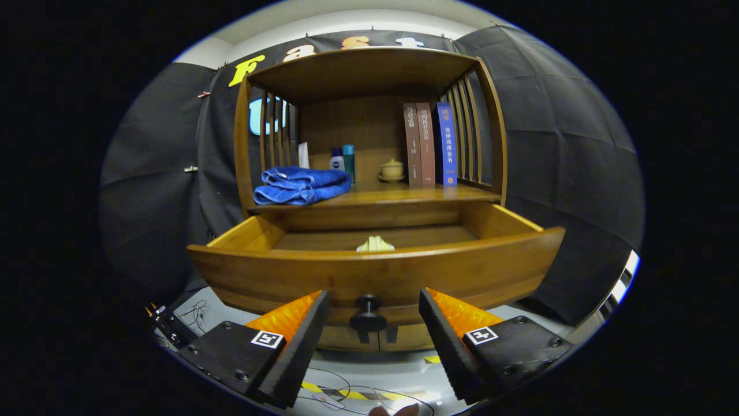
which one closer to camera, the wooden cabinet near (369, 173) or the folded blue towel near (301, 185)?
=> the folded blue towel
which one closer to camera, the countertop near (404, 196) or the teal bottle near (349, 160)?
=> the countertop
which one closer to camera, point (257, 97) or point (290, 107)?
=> point (290, 107)
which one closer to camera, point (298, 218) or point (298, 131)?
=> point (298, 218)
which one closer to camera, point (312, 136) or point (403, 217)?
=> point (403, 217)
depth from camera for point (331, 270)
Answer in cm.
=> It's 16.6 cm away.
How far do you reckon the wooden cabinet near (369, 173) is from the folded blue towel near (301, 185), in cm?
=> About 33.9 cm, straight-line.
